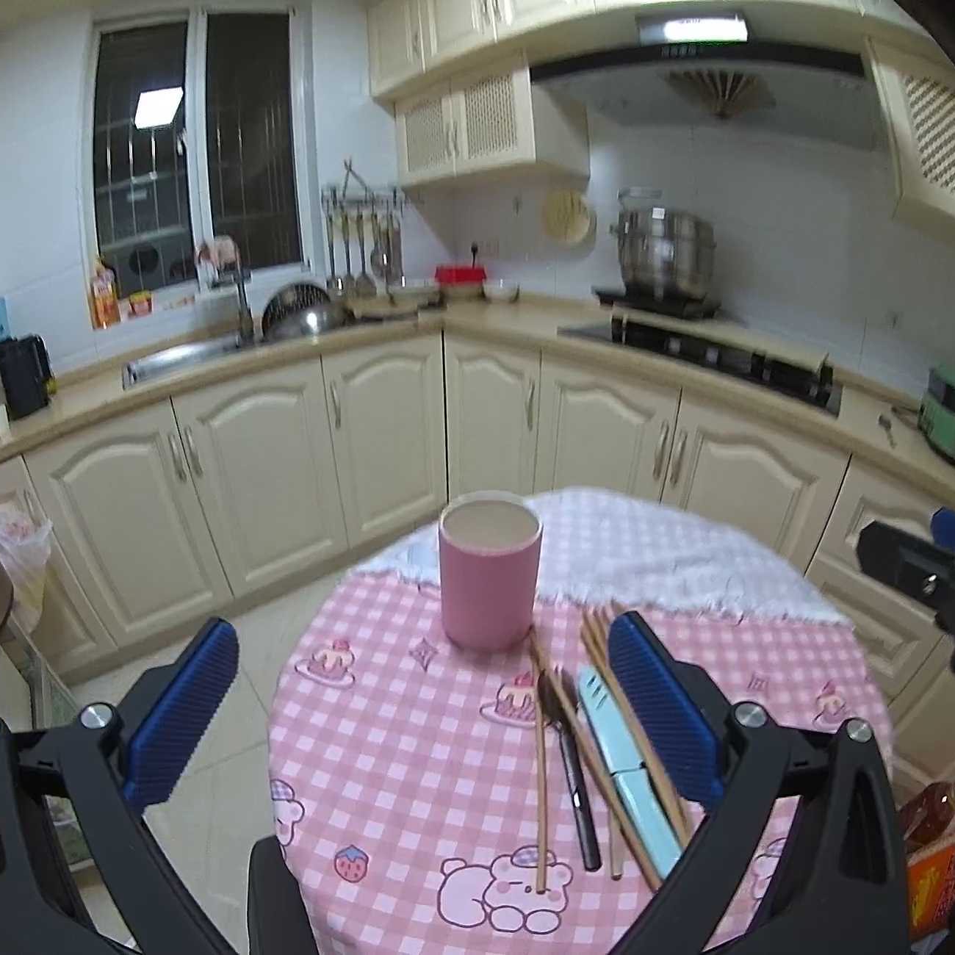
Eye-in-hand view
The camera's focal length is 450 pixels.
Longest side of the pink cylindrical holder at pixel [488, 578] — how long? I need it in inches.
The physical length of the pink cylindrical holder at pixel [488, 578] comes to roughly 5.4 inches.

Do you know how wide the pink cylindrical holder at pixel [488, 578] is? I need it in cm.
From the image, the width of the pink cylindrical holder at pixel [488, 578] is estimated at 7.6 centimetres.

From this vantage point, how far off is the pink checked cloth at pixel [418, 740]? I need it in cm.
In this image, the depth of the pink checked cloth at pixel [418, 740] is roughly 29.4 centimetres.

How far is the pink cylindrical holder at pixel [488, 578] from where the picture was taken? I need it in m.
The estimated depth of the pink cylindrical holder at pixel [488, 578] from the camera is 0.324 metres.

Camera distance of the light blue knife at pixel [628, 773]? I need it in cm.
The light blue knife at pixel [628, 773] appears at a camera distance of 24.0 centimetres.

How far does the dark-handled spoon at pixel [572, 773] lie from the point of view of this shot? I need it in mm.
The dark-handled spoon at pixel [572, 773] is at a depth of 257 millimetres.

